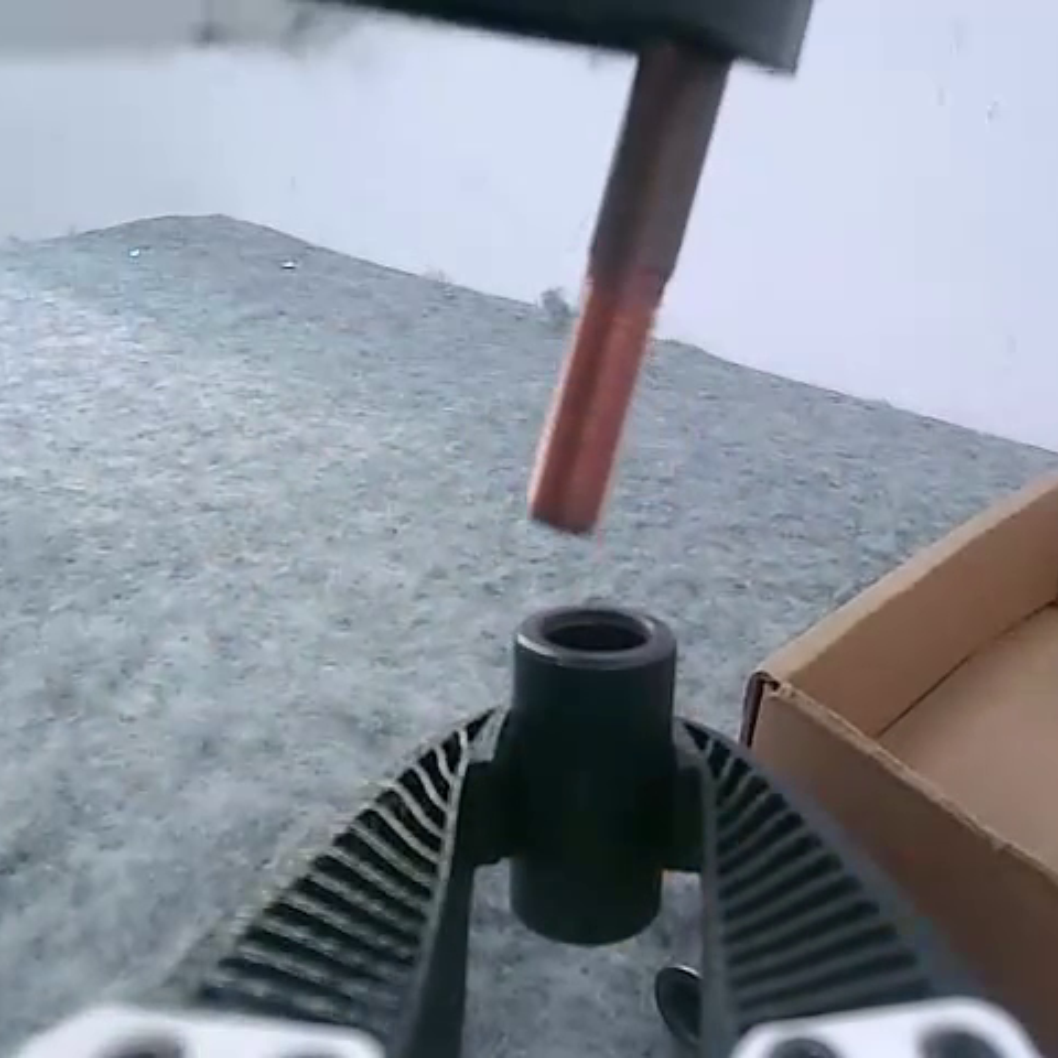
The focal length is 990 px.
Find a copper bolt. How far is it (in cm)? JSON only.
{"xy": [679, 87], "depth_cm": 9.4}
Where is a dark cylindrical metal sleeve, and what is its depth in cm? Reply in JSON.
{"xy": [591, 759], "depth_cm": 10.8}
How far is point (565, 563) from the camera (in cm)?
29.7
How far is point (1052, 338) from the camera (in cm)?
39.8
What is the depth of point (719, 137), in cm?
44.6
